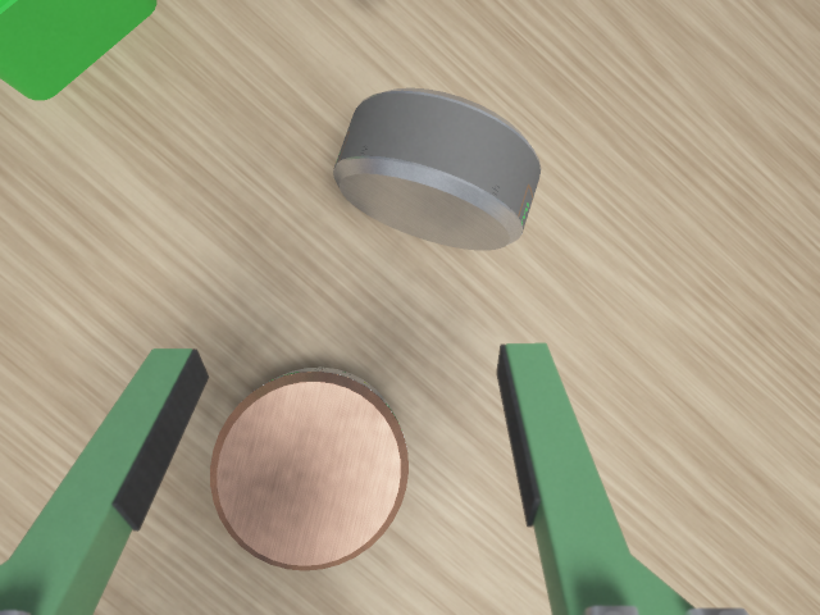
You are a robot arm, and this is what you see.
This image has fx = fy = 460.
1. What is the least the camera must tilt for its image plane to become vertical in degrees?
83
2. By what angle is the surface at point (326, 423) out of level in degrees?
0
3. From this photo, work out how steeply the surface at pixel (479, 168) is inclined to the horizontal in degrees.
15
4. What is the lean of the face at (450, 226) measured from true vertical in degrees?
0
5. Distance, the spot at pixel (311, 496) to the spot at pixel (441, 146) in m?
0.150
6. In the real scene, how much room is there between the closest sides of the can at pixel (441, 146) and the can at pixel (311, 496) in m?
0.077
